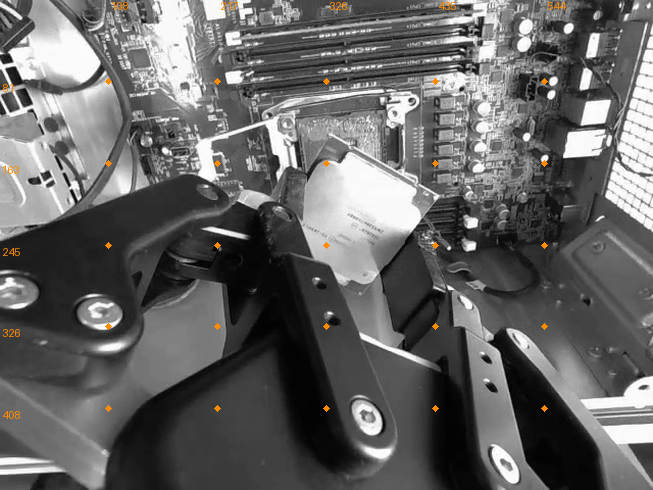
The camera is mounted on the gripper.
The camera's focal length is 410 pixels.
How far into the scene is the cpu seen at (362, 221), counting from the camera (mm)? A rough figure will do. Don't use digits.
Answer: One hundred forty-six millimetres
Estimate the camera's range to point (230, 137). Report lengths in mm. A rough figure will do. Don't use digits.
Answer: Two hundred seventy-six millimetres
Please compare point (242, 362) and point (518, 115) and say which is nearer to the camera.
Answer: Point (242, 362)
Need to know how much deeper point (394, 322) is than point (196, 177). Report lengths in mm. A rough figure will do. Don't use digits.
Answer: Thirty-two millimetres
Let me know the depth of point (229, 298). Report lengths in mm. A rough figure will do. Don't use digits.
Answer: One hundred nine millimetres
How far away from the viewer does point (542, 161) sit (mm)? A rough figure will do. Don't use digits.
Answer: Two hundred sixty-nine millimetres
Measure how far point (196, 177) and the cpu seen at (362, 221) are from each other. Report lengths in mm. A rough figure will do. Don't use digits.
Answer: Sixty-two millimetres
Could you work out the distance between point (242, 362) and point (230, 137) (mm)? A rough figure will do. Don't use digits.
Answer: Two hundred thirty-three millimetres
